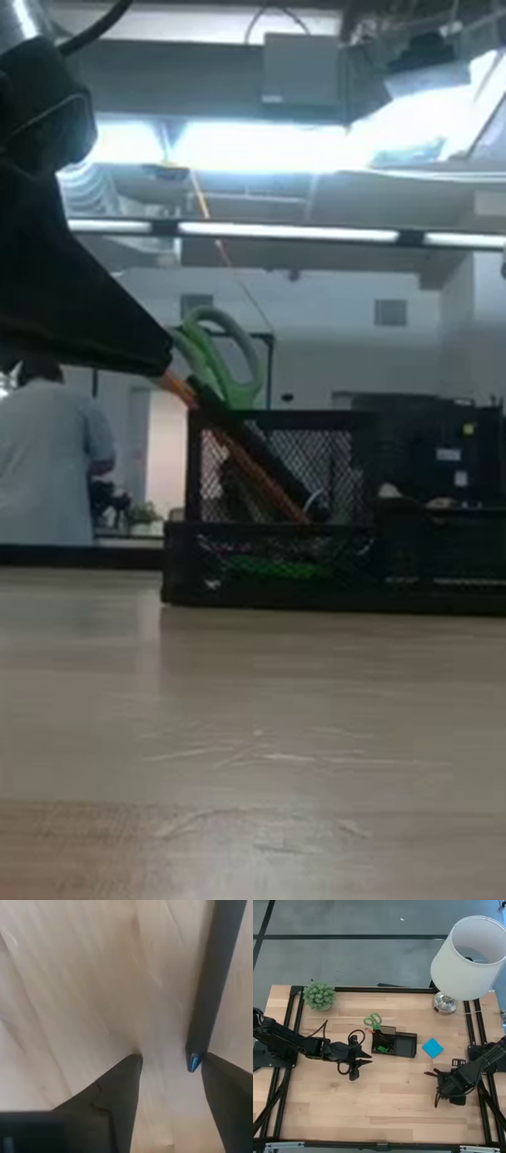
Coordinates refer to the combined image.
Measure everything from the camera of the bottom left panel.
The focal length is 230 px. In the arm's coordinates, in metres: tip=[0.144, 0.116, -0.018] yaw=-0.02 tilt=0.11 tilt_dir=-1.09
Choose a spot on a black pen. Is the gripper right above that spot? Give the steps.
Black pen: pixel (214, 977)
Spot straight below the gripper: (175, 1064)
Error right in the picture ≈ 0.010 m
Error up in the picture ≈ 0.044 m
Picture right, in the arm's axes = (cos(yaw), sin(yaw)) = (cos(-0.02), sin(-0.02)) = (1.000, -0.020)
Picture up, in the arm's axes = (-sin(yaw), cos(yaw)) = (0.020, 1.000)
Move = error right × picture right + error up × picture up = 0.010 × (1.000, -0.020) + 0.044 × (0.020, 1.000) = (0.011, 0.044) m
Goal = tip + move = (0.144, 0.116) + (0.011, 0.044) = (0.155, 0.160) m
Length of the move = √(0.011² + 0.044²) = 0.045 m
Lined up (within 0.02 m)? 0.045 ≥ 0.02, so no
